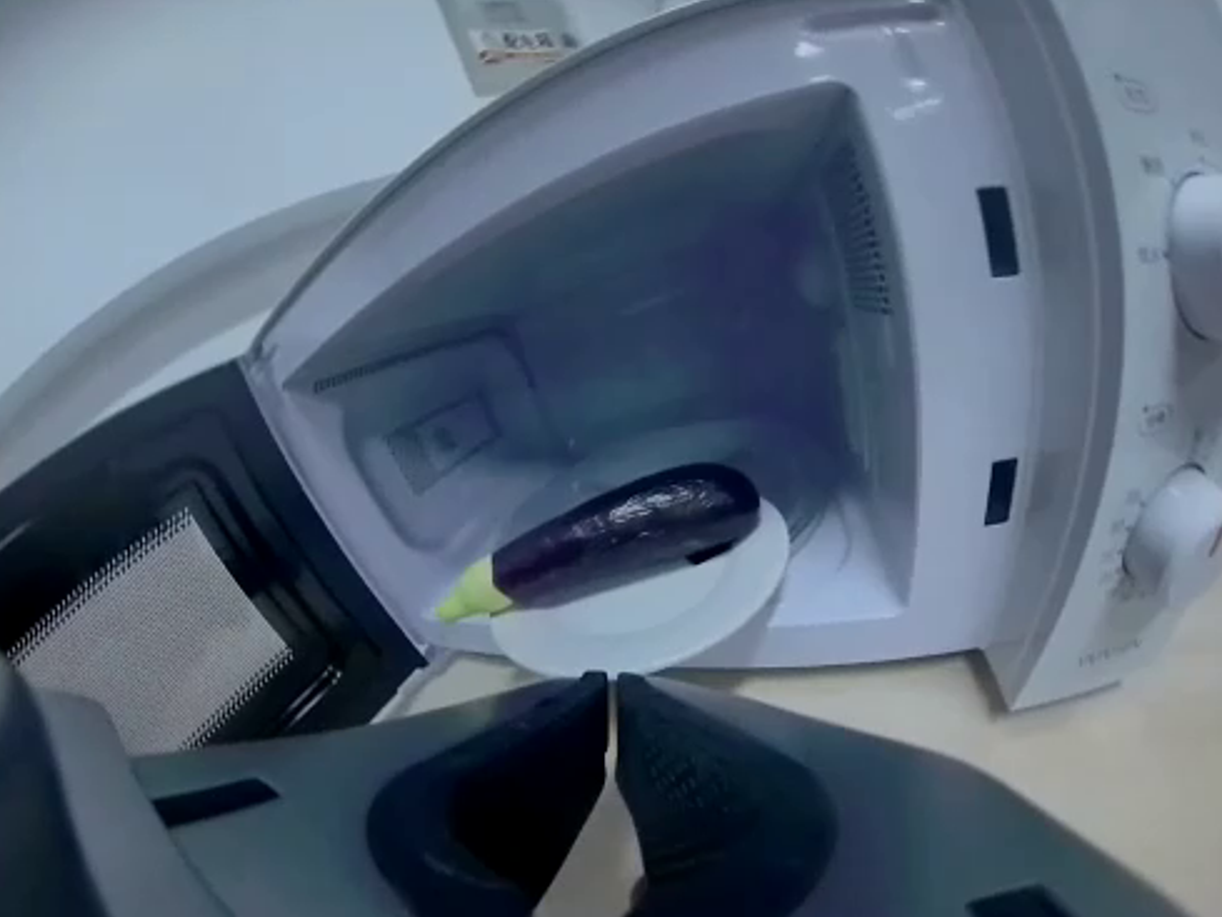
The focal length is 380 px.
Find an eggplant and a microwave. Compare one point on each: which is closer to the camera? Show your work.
Eggplant: pixel (690, 510), depth ~ 16.3 cm
Microwave: pixel (930, 248), depth ~ 7.3 cm
Comparison: 7.3 < 16.3
Closer: microwave
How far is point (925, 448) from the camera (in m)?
0.10
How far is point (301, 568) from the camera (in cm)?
19.1
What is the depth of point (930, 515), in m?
0.11
